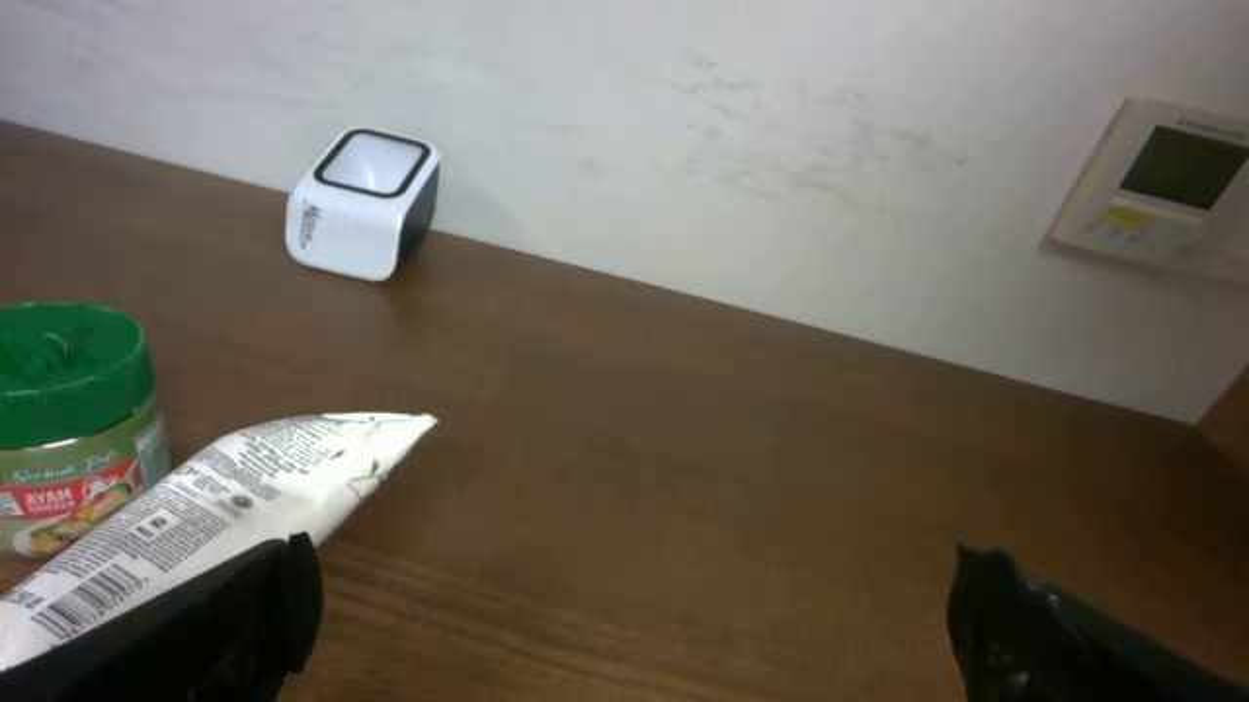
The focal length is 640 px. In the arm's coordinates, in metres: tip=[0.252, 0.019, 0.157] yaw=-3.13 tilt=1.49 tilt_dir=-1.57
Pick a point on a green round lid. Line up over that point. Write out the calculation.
Green round lid: pixel (75, 361)
Where the gripper would land: below the picture
Error right in the picture: about -0.192 m
Error up in the picture: about 0.135 m
Picture right, in the arm's axes = (cos(yaw), sin(yaw)) = (cos(-3.13), sin(-3.13)) = (-1.000, -0.012)
Picture up, in the arm's axes = (-sin(yaw), cos(yaw)) = (0.012, -1.000)
Move = error right * picture right + error up * picture up = -0.192 * (-1.000, -0.012) + 0.135 * (0.012, -1.000) = (0.194, -0.133) m
Goal = tip + move = (0.252, 0.019) + (0.194, -0.133) = (0.446, -0.114) m
Distance to move = sqrt(0.194^2 + (-0.133)^2) = 0.235 m
Lined up before the move (within 0.02 m)? 0.235 >= 0.02, so no
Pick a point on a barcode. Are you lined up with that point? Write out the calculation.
Barcode: pixel (110, 585)
Where the gripper would land: below the picture
Error right in the picture: about -0.144 m
Error up in the picture: about 0.073 m
Picture right, in the arm's axes = (cos(yaw), sin(yaw)) = (cos(-3.13), sin(-3.13)) = (-1.000, -0.012)
Picture up, in the arm's axes = (-sin(yaw), cos(yaw)) = (0.012, -1.000)
Move = error right * picture right + error up * picture up = -0.144 * (-1.000, -0.012) + 0.073 * (0.012, -1.000) = (0.145, -0.071) m
Goal = tip + move = (0.252, 0.019) + (0.145, -0.071) = (0.397, -0.052) m
Distance to move = sqrt(0.145^2 + (-0.071)^2) = 0.161 m
Lined up (within 0.02 m)? 0.161 >= 0.02, so no
